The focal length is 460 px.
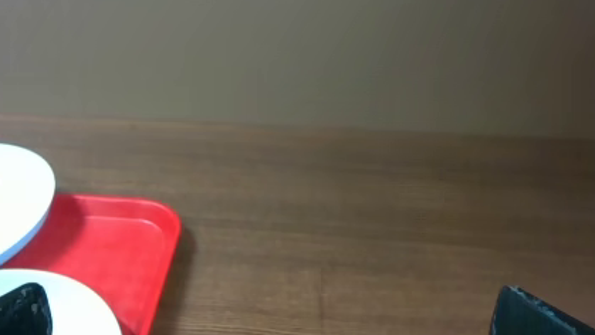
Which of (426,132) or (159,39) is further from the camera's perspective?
(426,132)

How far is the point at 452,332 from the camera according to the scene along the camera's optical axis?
0.337 metres

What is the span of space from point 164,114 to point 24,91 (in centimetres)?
18.7

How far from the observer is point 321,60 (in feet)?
1.927

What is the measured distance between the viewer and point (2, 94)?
0.587 meters

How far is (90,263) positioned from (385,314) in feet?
0.754

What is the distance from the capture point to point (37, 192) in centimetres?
39.2

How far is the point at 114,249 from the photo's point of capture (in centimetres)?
37.4

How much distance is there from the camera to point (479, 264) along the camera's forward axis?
405mm

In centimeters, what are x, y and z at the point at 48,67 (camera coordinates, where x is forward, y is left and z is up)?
(57.3, 32.3, 13.0)

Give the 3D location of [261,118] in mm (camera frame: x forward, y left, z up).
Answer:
(623, 49, 67)

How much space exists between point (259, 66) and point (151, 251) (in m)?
0.298

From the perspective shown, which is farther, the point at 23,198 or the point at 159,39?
the point at 159,39

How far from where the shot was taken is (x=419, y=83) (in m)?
0.609

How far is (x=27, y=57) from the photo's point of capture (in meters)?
0.565

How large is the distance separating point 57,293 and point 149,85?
34.6 centimetres

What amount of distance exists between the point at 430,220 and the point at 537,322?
1.257 feet

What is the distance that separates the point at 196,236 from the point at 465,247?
0.781 ft

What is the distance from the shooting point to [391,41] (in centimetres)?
58.0

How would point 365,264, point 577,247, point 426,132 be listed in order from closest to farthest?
point 365,264, point 577,247, point 426,132

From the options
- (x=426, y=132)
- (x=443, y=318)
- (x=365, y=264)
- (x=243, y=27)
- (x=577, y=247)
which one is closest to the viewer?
(x=443, y=318)

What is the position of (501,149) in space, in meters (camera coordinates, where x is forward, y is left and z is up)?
(0.611, -0.264, 0.024)

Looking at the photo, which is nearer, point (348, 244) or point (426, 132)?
point (348, 244)
